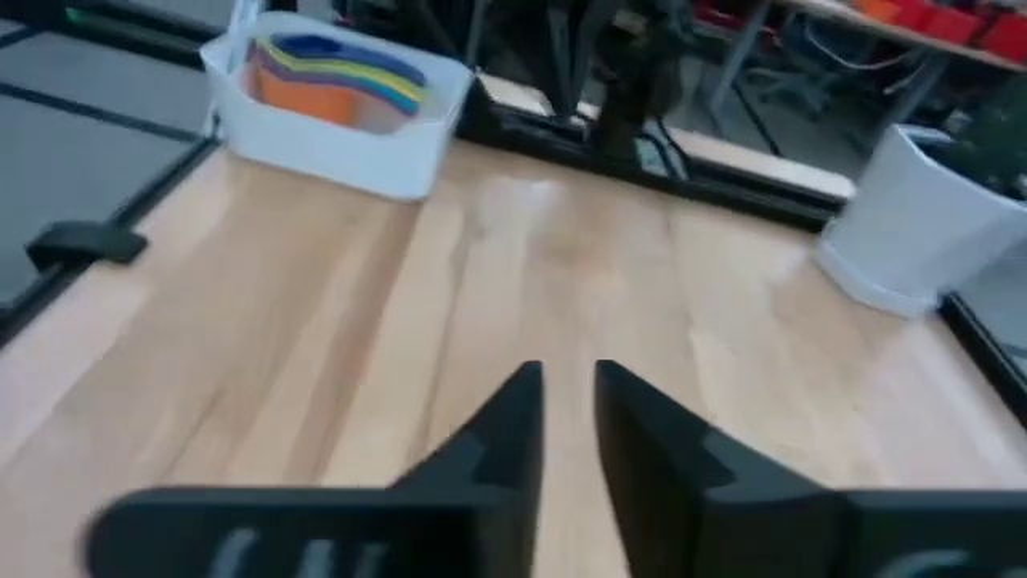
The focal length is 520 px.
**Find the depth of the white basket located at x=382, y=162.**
Estimated at 411 mm.

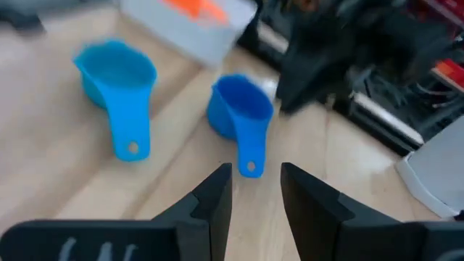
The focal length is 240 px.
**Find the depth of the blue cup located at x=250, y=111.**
Estimated at 304 mm.

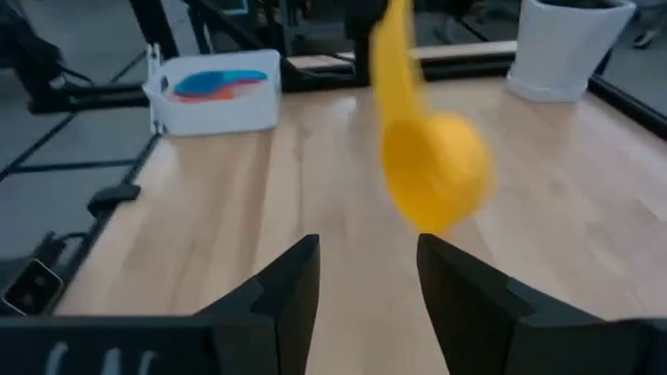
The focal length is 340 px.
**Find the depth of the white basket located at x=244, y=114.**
Estimated at 490 mm.

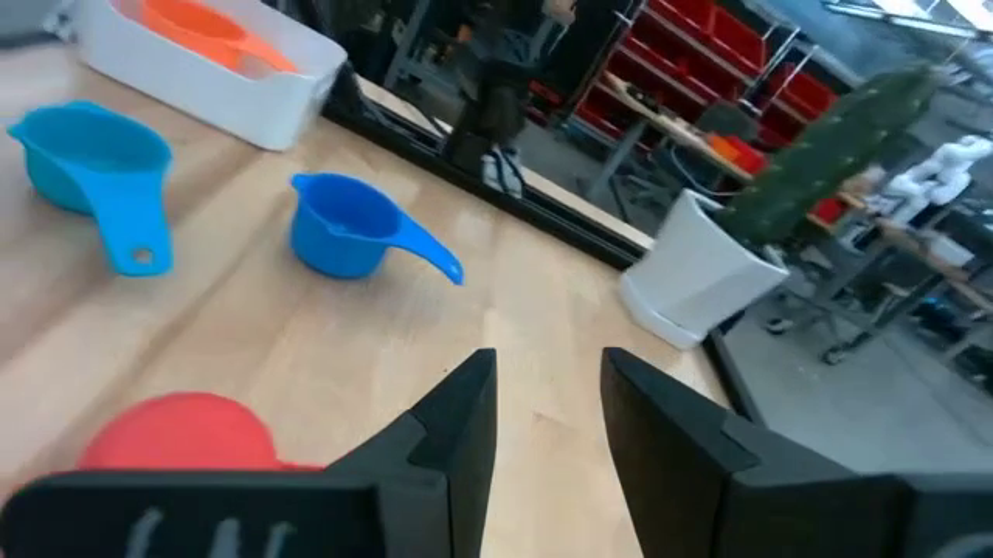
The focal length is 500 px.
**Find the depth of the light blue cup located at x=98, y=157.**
Estimated at 323 mm.

